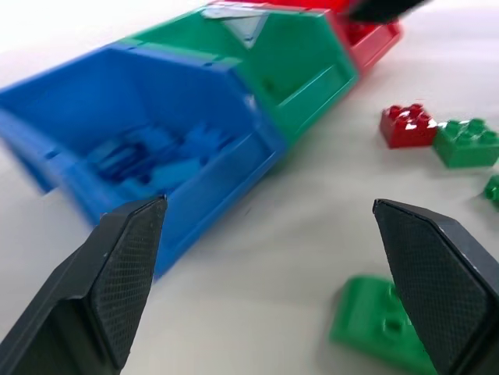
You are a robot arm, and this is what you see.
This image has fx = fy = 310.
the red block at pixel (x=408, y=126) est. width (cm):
4
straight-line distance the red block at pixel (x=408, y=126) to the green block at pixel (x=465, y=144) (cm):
4
